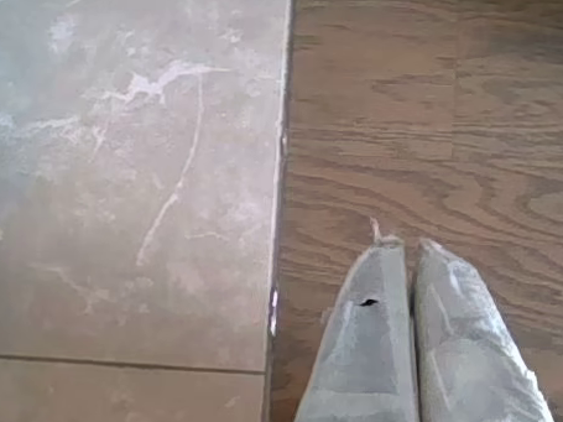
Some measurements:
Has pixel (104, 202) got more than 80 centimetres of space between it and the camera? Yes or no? No.
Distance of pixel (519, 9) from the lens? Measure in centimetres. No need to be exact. Around 63 centimetres.
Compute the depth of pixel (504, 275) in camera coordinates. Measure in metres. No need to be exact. Around 0.59 metres.
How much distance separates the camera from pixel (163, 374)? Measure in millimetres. Around 591 millimetres.
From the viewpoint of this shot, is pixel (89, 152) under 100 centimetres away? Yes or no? Yes.
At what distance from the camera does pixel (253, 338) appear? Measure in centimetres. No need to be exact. Around 59 centimetres.
